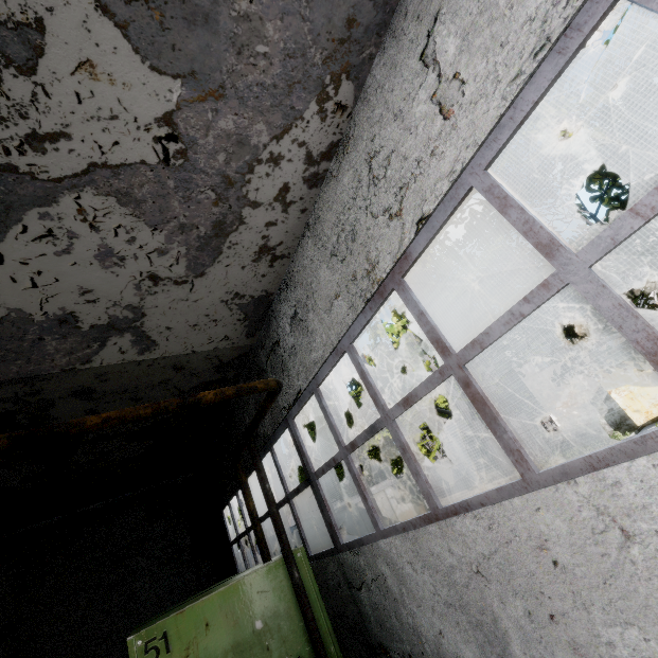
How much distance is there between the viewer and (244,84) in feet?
11.1

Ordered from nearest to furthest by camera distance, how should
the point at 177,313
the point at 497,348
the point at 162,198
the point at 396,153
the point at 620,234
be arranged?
the point at 620,234 → the point at 396,153 → the point at 162,198 → the point at 177,313 → the point at 497,348

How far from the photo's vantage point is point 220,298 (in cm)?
582

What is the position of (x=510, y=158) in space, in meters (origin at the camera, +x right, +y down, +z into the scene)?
(3.64, -3.43, 6.88)

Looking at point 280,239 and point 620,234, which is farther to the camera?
point 280,239

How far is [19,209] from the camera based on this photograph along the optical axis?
3415mm

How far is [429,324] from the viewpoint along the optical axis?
3.58 m

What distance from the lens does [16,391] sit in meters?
5.53

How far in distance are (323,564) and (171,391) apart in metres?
4.76

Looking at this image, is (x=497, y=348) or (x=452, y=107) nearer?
(x=452, y=107)

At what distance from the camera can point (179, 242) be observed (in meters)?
4.55

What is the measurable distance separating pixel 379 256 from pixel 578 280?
202 cm

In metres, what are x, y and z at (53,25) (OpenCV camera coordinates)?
(-2.07, -2.27, 2.53)

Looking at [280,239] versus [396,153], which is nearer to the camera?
[396,153]

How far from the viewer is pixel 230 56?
10.3 ft

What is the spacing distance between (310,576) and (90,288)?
15.6 feet

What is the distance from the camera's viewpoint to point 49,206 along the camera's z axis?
351cm

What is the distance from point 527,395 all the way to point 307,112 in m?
35.2

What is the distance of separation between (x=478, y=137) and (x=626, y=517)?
120 inches

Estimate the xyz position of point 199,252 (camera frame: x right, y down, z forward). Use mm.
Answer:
(-1849, -1089, 4833)

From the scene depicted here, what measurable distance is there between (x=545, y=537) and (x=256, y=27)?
507 centimetres

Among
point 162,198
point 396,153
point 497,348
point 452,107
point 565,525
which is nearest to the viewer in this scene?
point 565,525

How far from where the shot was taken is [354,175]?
4.21 meters
